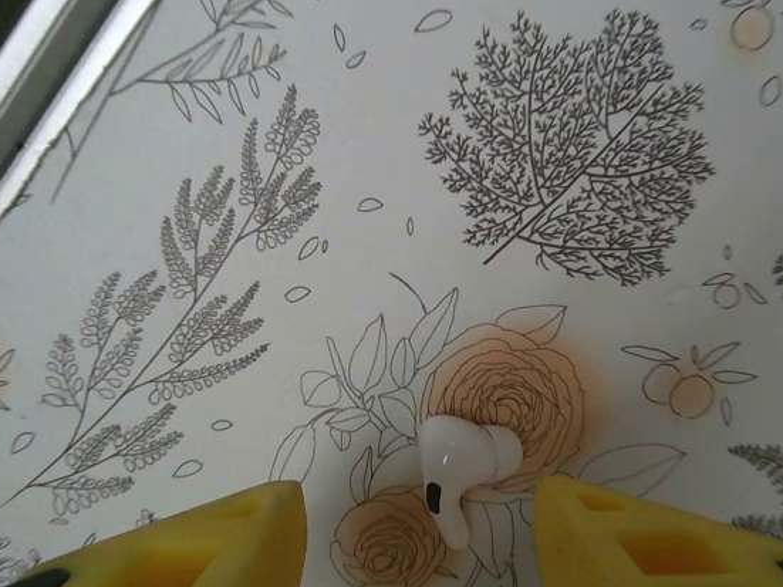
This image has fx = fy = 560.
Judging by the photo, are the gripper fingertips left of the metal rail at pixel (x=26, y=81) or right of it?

Right.

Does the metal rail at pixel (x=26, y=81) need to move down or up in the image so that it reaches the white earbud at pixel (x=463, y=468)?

Down.

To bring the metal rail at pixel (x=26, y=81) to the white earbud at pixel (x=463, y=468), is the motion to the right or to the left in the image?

Right.

